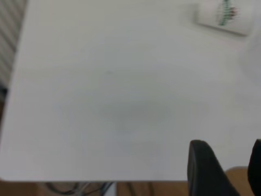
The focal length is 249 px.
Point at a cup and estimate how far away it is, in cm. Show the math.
Location: (224, 16)
Endpoints: (196, 17), (252, 17)
Span in pixels = 252 - 196 = 56 px
Real span ≈ 13.0 cm
Distance from the camera = focal length × real span / span in pixels = 249 × 13.0 / 56 = 57.8 cm
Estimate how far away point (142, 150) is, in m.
0.48
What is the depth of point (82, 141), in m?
0.50
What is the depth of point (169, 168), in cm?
46.8
